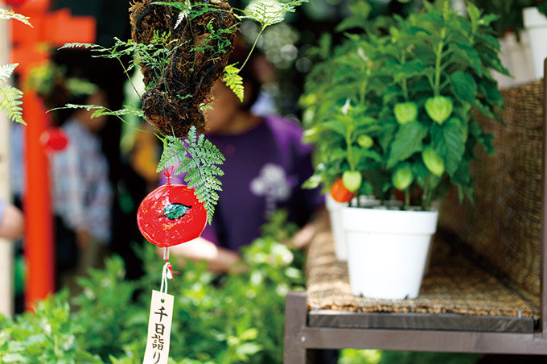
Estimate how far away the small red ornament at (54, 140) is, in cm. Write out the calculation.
Opposite edges: (41, 140), (68, 140)
Real size: about 15.3 cm
Apparent size = 68 - 41 = 27 px
Focal length: about 510 px
Distance = focal length * real size / apparent size = 510 * 15.3 / 27 = 289.0 cm
